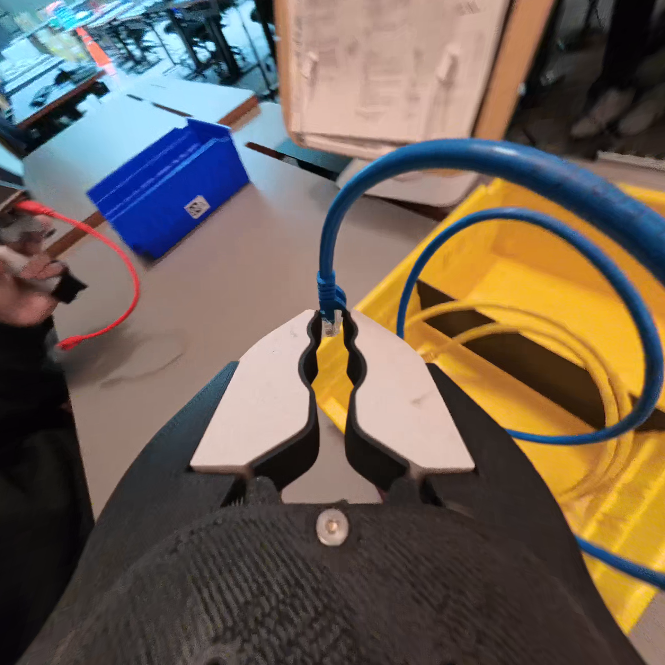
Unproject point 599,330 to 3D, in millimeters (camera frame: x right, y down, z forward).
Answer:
(255, -2, 267)

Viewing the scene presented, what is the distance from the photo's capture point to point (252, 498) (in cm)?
5.7

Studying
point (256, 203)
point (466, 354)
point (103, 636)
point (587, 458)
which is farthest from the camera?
point (256, 203)

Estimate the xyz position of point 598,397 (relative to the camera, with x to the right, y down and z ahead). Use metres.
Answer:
(0.191, 0.046, 0.200)

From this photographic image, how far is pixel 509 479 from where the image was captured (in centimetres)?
6.1

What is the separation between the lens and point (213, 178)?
22.13 inches

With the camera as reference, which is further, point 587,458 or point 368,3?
point 368,3

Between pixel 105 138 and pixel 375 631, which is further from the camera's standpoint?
pixel 105 138

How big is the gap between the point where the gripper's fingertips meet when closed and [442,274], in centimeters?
19.7

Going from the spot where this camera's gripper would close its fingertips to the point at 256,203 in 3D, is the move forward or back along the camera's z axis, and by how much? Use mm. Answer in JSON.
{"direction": "forward", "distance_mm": 423}

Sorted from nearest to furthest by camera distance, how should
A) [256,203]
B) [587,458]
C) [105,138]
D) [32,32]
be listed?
1. [587,458]
2. [256,203]
3. [105,138]
4. [32,32]

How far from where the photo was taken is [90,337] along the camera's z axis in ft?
1.624

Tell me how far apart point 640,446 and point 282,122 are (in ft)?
2.899

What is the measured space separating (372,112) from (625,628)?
1.491ft

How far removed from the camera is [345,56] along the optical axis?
0.335 meters

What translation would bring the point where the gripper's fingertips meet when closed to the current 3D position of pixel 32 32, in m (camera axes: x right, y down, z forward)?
(-4.195, -4.191, 3.759)

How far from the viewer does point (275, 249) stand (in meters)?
0.479

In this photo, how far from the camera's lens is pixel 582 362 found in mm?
187

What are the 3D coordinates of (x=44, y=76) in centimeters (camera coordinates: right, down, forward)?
(-270.1, -240.3, 261.4)

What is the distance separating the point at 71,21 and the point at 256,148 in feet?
21.245

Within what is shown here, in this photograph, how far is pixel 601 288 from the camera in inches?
11.00

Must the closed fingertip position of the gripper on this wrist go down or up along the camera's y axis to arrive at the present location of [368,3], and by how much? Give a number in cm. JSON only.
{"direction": "up", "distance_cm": 34.0}

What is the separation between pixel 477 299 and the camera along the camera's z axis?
12.63 inches

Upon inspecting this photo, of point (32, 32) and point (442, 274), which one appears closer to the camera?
point (442, 274)

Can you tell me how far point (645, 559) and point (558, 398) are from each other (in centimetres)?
12.7

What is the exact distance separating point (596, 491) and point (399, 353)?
207 mm

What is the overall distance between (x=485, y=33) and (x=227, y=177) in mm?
491
